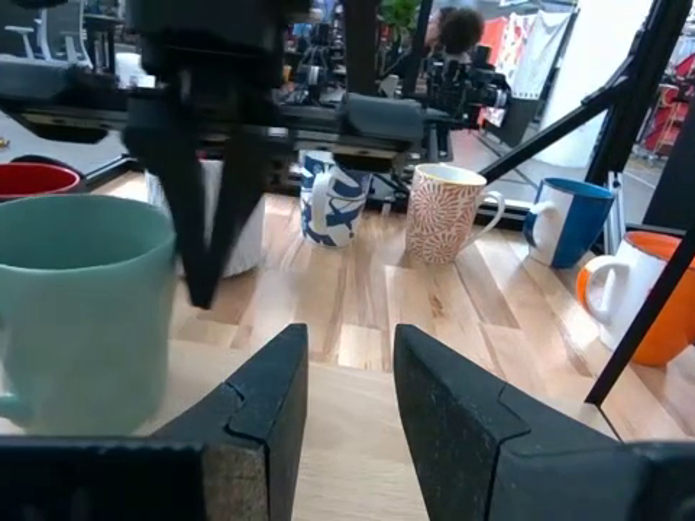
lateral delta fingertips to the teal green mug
left: 4.4 inches

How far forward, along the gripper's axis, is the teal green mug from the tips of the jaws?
about 4.4 inches

